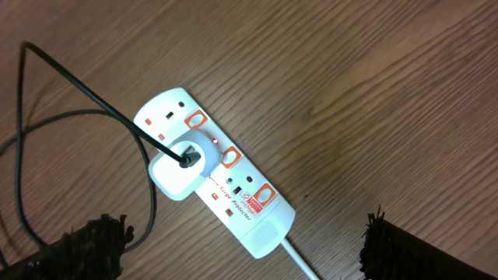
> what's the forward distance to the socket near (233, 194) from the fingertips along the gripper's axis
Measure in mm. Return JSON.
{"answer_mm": 147}
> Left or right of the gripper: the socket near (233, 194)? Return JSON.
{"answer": "left"}
